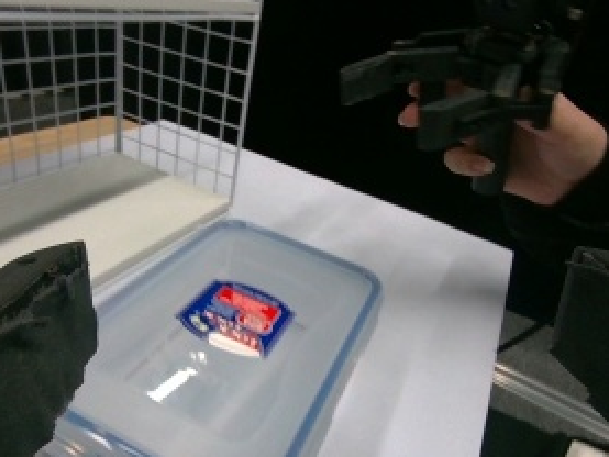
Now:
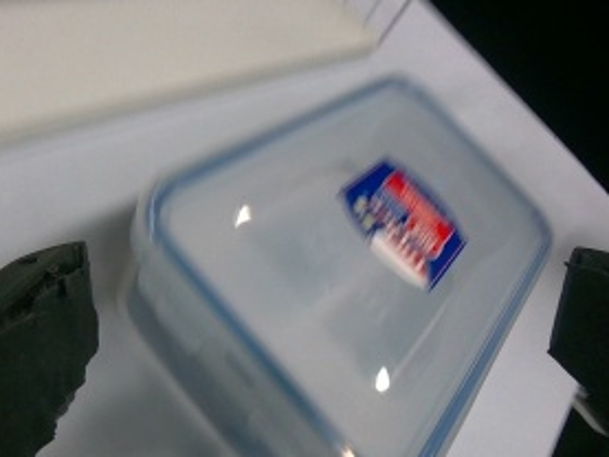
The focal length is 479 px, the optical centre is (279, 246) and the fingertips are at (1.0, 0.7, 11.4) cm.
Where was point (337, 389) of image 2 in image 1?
[187, 448]
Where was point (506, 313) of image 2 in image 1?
[342, 353]
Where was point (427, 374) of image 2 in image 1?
[271, 417]
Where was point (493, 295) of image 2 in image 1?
[327, 344]
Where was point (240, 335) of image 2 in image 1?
[106, 437]
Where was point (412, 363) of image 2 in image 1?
[257, 417]
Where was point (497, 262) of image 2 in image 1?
[329, 319]
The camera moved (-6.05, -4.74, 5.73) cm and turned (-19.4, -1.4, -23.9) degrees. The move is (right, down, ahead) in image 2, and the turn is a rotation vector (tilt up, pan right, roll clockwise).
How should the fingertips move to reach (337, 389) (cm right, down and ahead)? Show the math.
In image 1: (187, 448)
Lens distortion: small
With the camera's turn undone = (187, 448) rotated by (19.4, 1.4, 23.9) degrees = (168, 232)
Disparity in x = 168 - 337 = -169 px
Pixels from centre = 168 - 279 = -111 px
Depth = (focal length * move right - pixels from centre * move ahead) / disparity = (479 * (-6.05) - (-111) * 5.73) / (-169) = (-2897.95 - (-636.03)) / (-169) = -2261.92 / (-169) = 13.4 cm
Right of the camera = (x - centre x) * depth / focal length = (337 - 279) * 13.4 / 479 = 1.6 cm
Down from the camera = (y - centre y) * depth / focal length = (389 - 246) * 13.4 / 479 = 4.0 cm
Offset = (right, down, depth) - fingertips = (1.6, 4.0, 13.4) - (1.0, 0.7, 11.4) = (0.6, 3.3, 2.0) cm
Between the fingers? no
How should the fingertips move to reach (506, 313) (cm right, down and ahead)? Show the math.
In image 1: (342, 353)
Lens distortion: small
With the camera's turn undone = (342, 353) rotated by (19.4, 1.4, 23.9) degrees = (337, 212)
Disparity in x = 337 - 506 = -169 px
Pixels from centre = 337 - 279 = 58 px
Depth = (focal length * move right - pixels from centre * move ahead) / disparity = (479 * (-6.05) - 58 * 5.73) / (-169) = (-2897.95 - 332.34) / (-169) = -3230.29 / (-169) = 19.1 cm
Right of the camera = (x - centre x) * depth / focal length = (506 - 279) * 19.1 / 479 = 9.1 cm
Down from the camera = (y - centre y) * depth / focal length = (313 - 246) * 19.1 / 479 = 2.7 cm
Offset = (right, down, depth) - fingertips = (9.1, 2.7, 19.1) - (1.0, 0.7, 11.4) = (8.1, 2.0, 7.7) cm
Between the fingers? no
